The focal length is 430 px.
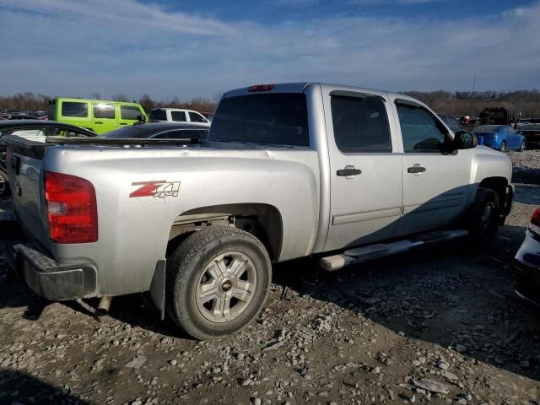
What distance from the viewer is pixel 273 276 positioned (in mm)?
4414

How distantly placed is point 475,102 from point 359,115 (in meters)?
64.0

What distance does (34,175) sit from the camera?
9.02ft

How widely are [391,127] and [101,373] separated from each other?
321cm

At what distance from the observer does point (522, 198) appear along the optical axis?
9.31m

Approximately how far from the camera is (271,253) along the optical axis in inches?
140

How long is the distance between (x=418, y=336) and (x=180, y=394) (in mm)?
1844

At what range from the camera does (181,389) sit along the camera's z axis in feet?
8.45

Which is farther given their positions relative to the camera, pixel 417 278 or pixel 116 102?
pixel 116 102

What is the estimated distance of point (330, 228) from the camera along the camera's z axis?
11.9 feet

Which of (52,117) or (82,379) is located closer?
(82,379)

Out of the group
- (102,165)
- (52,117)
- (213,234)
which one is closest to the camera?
(102,165)

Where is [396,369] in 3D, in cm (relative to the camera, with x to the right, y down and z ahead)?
(85, 111, 286)

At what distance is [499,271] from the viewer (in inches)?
188

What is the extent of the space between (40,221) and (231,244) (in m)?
1.25

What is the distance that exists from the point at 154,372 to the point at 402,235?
9.33ft

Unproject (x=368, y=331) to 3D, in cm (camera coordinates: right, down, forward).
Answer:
(77, 101, 335)

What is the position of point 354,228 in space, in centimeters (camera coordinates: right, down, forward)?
(76, 23, 383)

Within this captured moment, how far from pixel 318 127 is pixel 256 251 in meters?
1.16

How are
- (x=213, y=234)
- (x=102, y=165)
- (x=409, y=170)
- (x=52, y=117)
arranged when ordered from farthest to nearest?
(x=52, y=117)
(x=409, y=170)
(x=213, y=234)
(x=102, y=165)

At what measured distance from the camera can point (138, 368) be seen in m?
2.77

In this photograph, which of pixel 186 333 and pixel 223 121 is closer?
pixel 186 333

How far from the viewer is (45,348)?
2.96m
